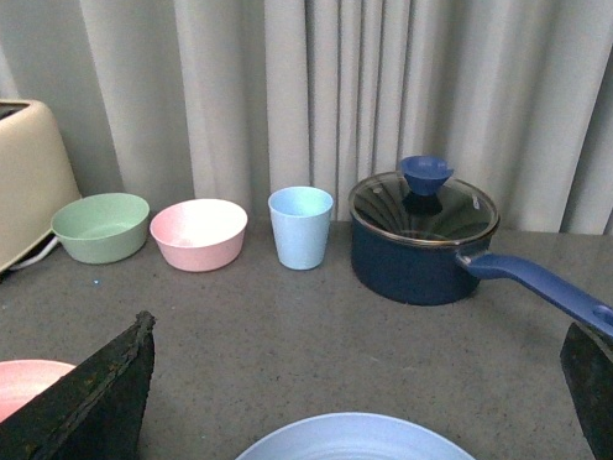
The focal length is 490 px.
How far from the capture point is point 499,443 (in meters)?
0.393

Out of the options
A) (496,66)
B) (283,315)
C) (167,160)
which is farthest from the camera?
(167,160)

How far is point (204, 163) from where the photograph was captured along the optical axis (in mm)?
669

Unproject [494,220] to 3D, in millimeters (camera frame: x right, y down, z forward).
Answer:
(203, -10, 527)

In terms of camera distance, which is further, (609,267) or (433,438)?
(609,267)

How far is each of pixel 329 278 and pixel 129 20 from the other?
39.7 centimetres

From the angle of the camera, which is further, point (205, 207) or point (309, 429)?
point (205, 207)

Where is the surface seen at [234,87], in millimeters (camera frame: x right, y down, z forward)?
(-92, -182, 627)

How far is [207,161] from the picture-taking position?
664 mm

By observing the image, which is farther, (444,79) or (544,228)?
(544,228)

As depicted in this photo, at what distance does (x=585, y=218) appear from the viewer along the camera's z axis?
0.674m

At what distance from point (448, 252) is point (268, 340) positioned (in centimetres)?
20.2

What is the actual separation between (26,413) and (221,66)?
0.581 metres

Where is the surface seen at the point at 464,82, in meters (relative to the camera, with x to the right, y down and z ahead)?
(0.197, -0.184, 0.607)

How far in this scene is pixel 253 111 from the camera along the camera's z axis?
658 millimetres

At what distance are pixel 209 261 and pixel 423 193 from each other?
260mm

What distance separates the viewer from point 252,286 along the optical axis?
1.879ft

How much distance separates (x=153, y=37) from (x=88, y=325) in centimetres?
36.3

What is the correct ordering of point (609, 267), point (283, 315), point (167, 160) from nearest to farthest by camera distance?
1. point (283, 315)
2. point (609, 267)
3. point (167, 160)

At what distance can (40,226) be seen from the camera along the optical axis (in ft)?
2.060

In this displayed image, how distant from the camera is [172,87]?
65.9 centimetres

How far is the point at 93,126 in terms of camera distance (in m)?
0.696

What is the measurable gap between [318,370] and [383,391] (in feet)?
0.207
